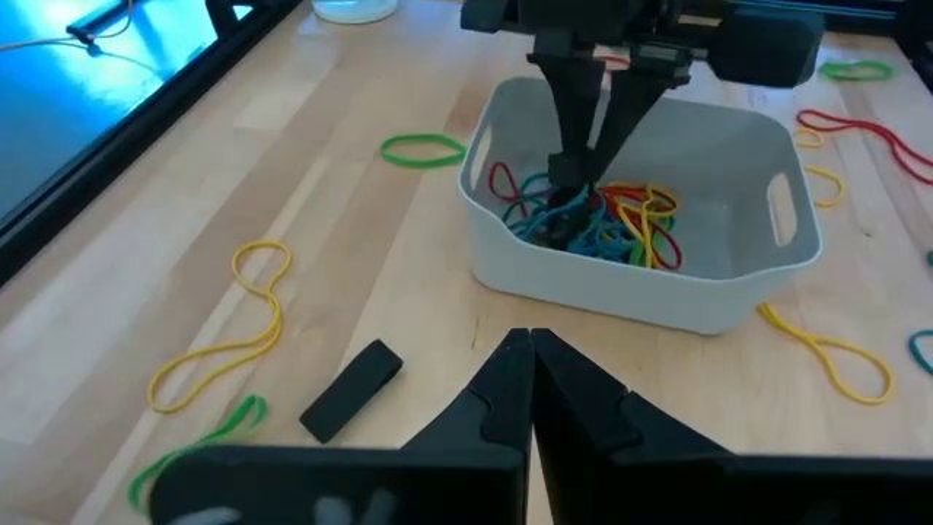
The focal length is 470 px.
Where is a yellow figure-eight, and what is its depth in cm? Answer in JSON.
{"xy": [271, 334], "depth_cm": 29.1}
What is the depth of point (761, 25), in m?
0.203
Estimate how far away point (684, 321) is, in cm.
28.7
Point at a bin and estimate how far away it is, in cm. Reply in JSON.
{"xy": [642, 285], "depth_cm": 26.9}
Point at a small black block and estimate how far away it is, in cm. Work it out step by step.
Position in the image: (352, 390)
Endpoints: (309, 432), (390, 350)
Size in the image = √((390 − 309)² + (432 − 350)²) = 115 px
Real size ≈ 6.0 cm
Distance from the camera = focal length × real size ÷ size in the image = 470 × 6.0 ÷ 115 = 24.5 cm
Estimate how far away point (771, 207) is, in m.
0.296
